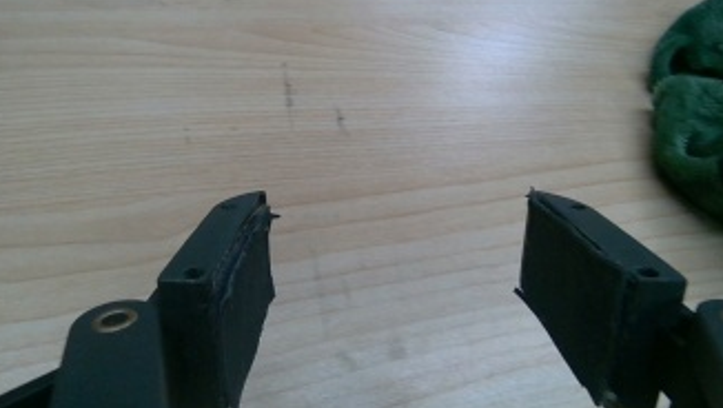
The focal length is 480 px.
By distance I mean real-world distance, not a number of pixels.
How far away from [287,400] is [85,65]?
16.4cm

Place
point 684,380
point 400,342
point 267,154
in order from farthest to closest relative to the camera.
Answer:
point 267,154 → point 400,342 → point 684,380

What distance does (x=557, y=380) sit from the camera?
152mm

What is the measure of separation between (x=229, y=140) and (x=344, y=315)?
84mm

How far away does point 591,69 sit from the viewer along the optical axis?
0.250 meters

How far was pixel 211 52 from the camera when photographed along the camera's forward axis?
21.6 cm

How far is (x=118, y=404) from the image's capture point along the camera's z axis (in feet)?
0.168

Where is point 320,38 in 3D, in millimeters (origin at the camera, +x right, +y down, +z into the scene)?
(-20, -81, 233)

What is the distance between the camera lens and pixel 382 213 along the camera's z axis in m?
0.178

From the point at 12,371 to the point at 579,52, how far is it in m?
0.281

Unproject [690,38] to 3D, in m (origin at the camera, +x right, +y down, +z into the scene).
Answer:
(0.171, -0.086, 0.252)

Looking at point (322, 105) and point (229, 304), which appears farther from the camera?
point (322, 105)

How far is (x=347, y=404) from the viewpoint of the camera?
0.454 ft

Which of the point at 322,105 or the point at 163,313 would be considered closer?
the point at 163,313

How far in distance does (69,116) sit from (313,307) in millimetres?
123

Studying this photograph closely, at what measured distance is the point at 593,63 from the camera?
25.4 cm

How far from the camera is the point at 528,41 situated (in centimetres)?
25.8

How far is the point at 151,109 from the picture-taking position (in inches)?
7.54

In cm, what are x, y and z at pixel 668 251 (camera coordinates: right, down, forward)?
(11.9, 1.8, 18.8)

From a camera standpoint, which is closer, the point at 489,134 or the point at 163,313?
the point at 163,313

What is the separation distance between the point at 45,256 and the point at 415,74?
0.552 feet

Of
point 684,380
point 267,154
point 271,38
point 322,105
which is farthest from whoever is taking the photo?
point 271,38

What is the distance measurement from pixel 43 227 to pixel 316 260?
9.1cm
